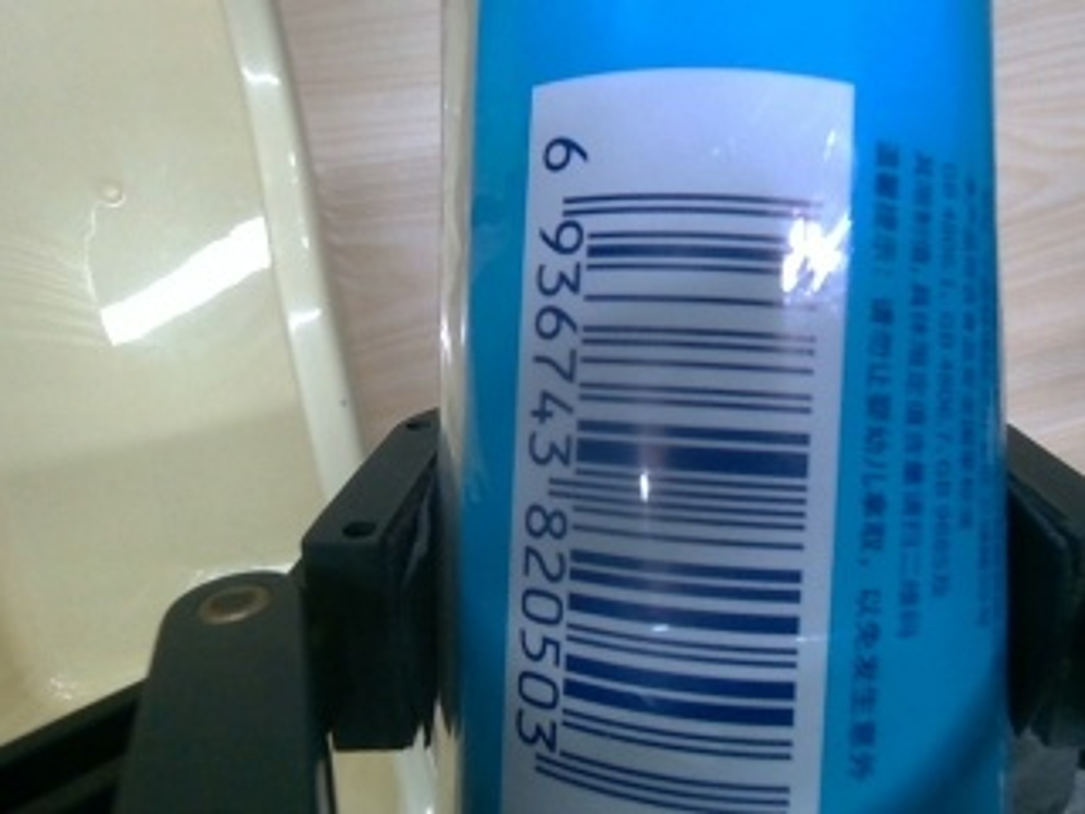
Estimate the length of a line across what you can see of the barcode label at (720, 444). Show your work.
Actual span ≈ 2.6 cm
Endpoints: (521, 435), (836, 450)
Apparent span = √((836 - 521)² + (450 - 435)²) = 315 px
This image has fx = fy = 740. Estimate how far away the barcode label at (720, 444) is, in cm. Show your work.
Depth = focal length · actual span / apparent span = 740 · 2.6 / 315 = 6.1 cm
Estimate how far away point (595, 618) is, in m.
0.061
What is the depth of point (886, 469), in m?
0.061
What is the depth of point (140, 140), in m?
0.274
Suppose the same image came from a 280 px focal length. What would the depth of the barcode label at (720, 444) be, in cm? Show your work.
Depth = focal length · actual span / apparent span = 280 · 2.6 / 315 = 2.3 cm
